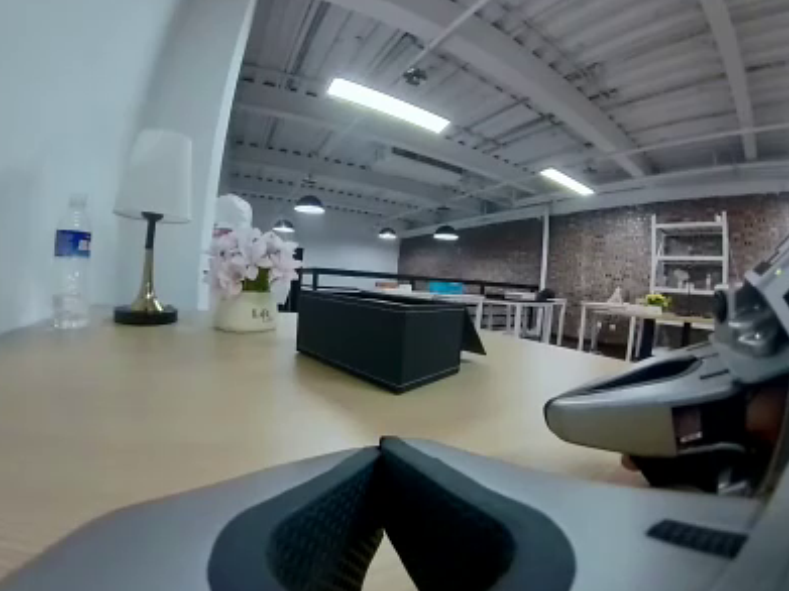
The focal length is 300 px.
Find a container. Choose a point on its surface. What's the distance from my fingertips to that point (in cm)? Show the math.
Where the fingertips would meet: at (397, 431), depth ≈ 11.0 cm
Container: at (380, 335), depth ≈ 32.2 cm
Forward = object depth - fingertip depth = 32.2 - 11.0 = 21.2 cm
Right of the fingertips ≈ -0.4 cm
Down from the fingertips ≈ -0.6 cm
Straight-line distance = √(forward² + right² + down²) = √(21.2² + (-0.4)² + (-0.6)²) = 21.2 cm
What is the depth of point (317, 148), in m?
4.346
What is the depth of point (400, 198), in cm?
470.7
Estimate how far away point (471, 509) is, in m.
0.064
